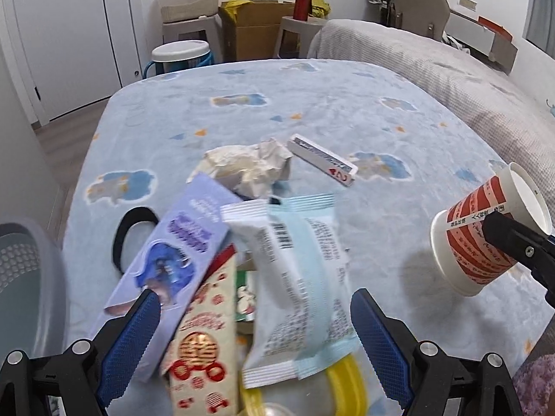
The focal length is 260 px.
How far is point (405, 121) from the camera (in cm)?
36.1
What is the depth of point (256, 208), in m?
0.157
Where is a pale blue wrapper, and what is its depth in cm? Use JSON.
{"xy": [297, 279], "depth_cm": 12.7}
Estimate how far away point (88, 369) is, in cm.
6.1
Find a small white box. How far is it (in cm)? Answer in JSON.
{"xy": [324, 160], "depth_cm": 26.5}
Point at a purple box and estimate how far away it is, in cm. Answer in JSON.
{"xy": [177, 245], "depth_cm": 16.6}
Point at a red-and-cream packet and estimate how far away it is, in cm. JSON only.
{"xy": [203, 364], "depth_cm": 12.6}
